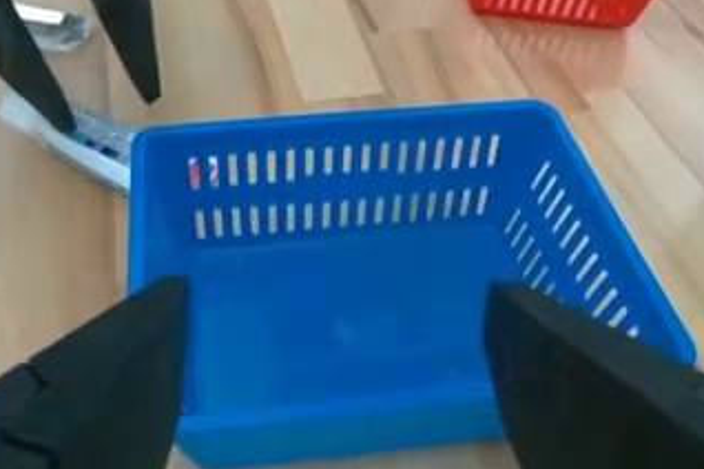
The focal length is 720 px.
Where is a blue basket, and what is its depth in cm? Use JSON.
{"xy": [342, 222], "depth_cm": 28.5}
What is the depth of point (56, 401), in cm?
6.7
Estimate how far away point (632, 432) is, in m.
0.069
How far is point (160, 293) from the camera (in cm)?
9.8
